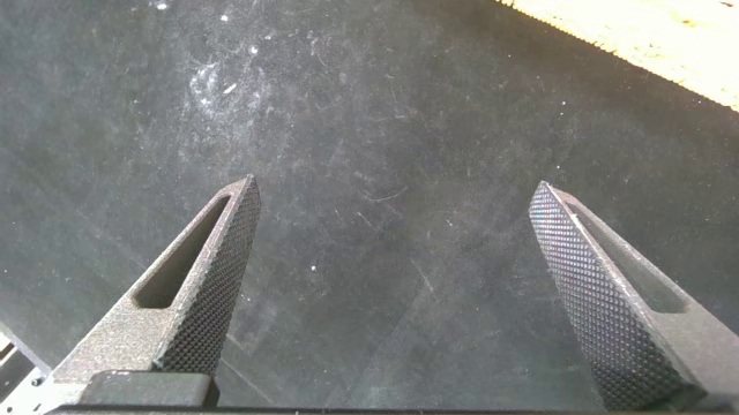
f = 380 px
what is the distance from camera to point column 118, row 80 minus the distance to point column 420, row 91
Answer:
6.8 centimetres.
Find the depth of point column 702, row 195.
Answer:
21.6 centimetres.
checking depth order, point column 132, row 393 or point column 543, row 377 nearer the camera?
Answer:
Point column 132, row 393.
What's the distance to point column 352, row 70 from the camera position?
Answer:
27.3 centimetres.
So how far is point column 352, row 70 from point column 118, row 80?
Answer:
21.7 centimetres.
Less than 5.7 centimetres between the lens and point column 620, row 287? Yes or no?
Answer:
No.
